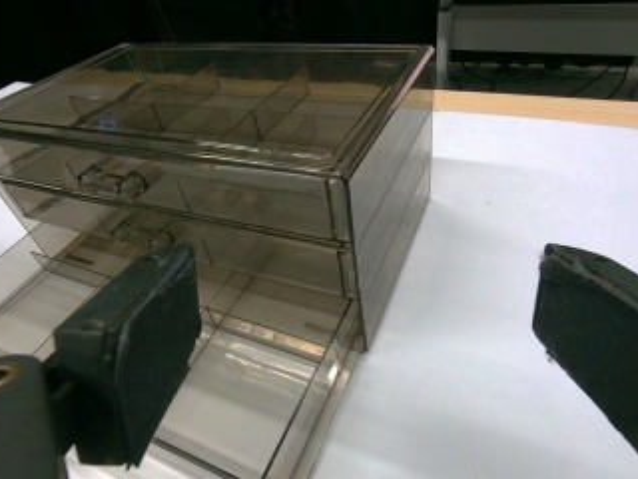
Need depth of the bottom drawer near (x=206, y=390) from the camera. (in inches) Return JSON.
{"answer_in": 8.3}
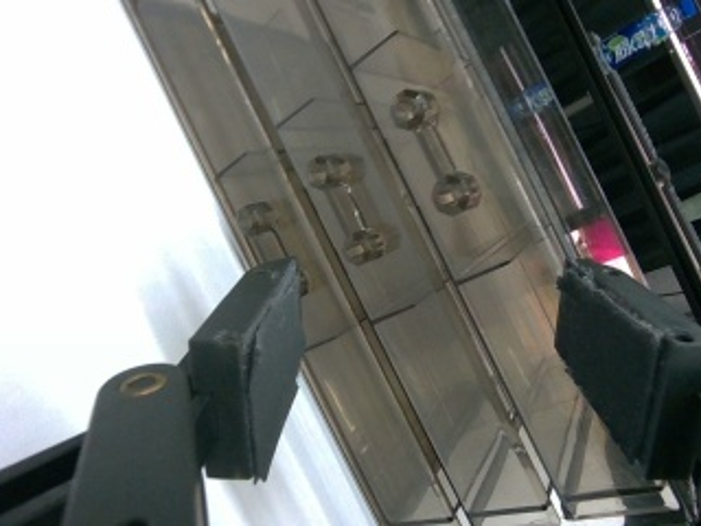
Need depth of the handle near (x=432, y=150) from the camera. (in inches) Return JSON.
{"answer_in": 5.0}
